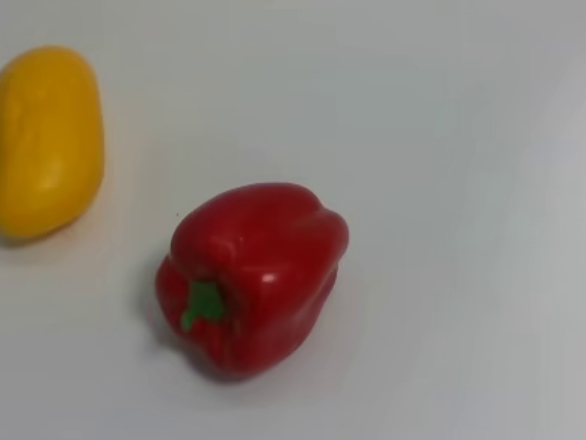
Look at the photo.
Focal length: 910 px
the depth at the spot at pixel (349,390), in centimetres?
About 41.7 centimetres.
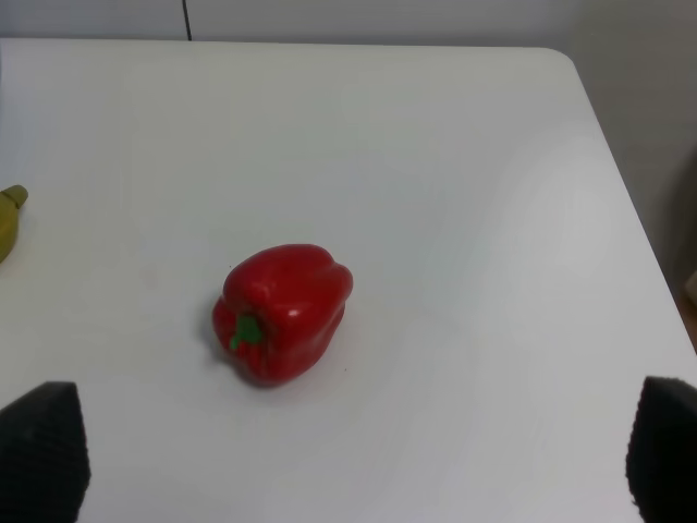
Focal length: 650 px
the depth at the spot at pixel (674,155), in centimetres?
About 81.3 centimetres.
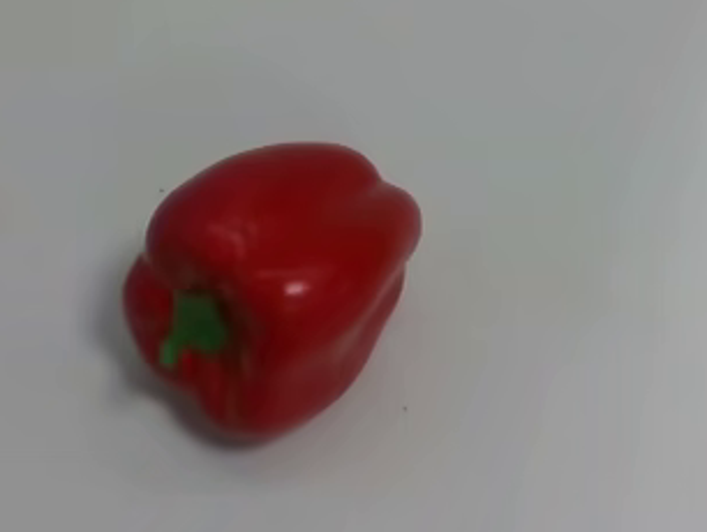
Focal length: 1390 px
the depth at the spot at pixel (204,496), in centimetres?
About 41.5 centimetres.
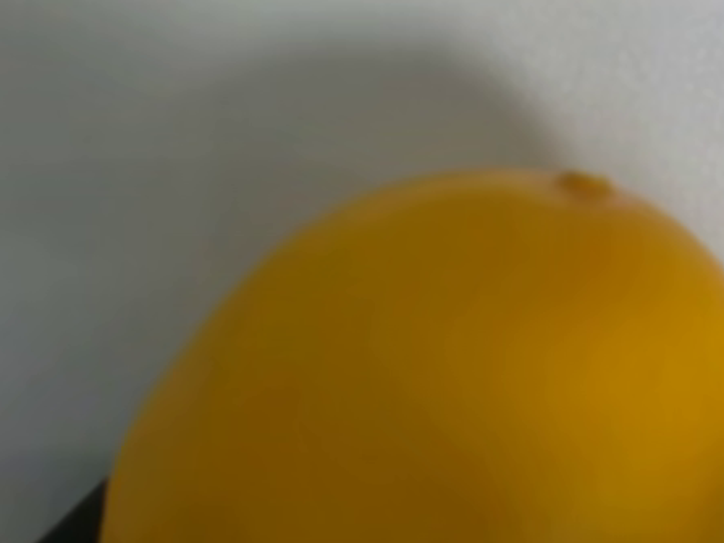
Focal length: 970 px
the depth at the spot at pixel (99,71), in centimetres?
About 11.8 centimetres.
